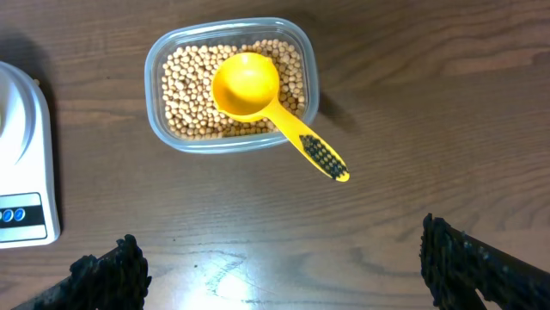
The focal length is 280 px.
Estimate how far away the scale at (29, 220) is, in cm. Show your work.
Physical size ≈ 19.4 cm
Edge pixels: (30, 78), (30, 245)
Size in the image = 245 - 78 = 167 px
Distance = focal length · physical size / size in the image = 280 · 19.4 / 167 = 32.5 cm
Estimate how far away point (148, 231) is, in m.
0.327
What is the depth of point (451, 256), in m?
0.078
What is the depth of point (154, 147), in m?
0.331
